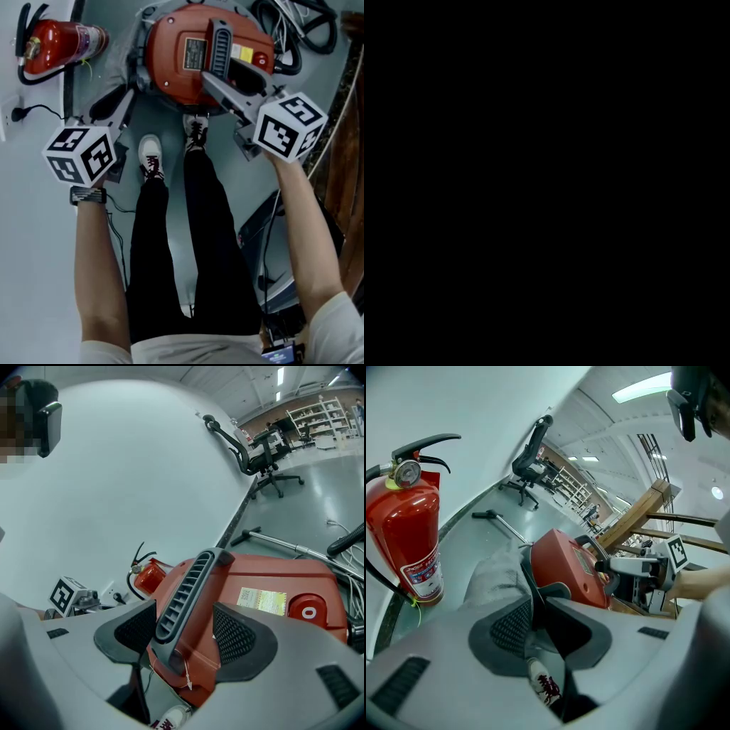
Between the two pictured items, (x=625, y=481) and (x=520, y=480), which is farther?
(x=625, y=481)

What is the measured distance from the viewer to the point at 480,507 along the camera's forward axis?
0.762m

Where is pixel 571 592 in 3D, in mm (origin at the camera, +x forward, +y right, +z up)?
(131, 31, -58)

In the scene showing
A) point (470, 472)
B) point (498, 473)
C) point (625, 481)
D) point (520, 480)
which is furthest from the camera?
point (625, 481)

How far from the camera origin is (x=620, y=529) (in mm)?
918

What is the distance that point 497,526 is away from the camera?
29.59 inches

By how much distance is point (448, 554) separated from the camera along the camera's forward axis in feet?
1.250

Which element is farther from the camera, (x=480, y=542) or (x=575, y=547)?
(x=480, y=542)

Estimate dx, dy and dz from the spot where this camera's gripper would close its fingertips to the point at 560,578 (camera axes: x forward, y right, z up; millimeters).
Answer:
(31, 21, 10)

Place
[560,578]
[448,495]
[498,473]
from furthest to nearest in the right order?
[498,473] → [448,495] → [560,578]

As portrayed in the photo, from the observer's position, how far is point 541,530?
125.1cm

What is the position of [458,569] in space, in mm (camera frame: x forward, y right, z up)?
(382, -403, -98)

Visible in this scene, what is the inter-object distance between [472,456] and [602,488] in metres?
6.431

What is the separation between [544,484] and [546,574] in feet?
4.784

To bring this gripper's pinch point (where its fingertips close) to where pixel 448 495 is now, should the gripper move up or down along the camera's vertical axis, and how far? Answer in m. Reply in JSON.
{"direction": "up", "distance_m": 0.262}

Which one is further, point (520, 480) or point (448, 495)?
point (520, 480)

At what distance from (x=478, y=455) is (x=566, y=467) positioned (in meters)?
5.962

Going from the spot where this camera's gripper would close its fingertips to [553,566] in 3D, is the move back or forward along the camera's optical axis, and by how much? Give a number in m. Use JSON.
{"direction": "forward", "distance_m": 0.044}

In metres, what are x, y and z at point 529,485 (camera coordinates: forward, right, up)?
(1.460, -0.260, 0.946)

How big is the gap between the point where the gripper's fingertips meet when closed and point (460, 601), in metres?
0.425

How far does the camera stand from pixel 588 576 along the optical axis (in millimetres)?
173

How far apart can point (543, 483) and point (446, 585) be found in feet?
4.773

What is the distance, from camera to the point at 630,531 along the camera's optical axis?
2.905 ft

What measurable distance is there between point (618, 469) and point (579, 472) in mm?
2251

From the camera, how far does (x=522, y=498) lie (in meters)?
1.323

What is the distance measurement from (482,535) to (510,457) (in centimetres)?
105.5

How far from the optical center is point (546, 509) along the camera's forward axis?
2.111 m
